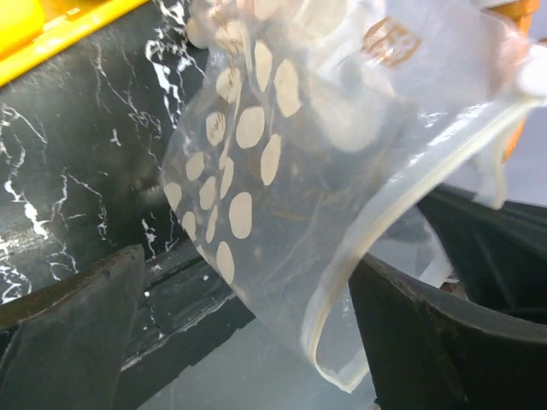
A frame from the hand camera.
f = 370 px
### Which one is closer up, point 484,248 or point 50,227?
That would be point 484,248.

### Which is closer: point 252,344, point 98,109?
Point 98,109 is in front.

### Estimate depth: point 288,368.
The camera is 58.2cm from point 288,368.

### Estimate the camera's range to point 77,193.
Somewhere near 32.7cm.

### Where along the depth axis is point 435,266, counting from the camera?
Its depth is about 22.8cm.

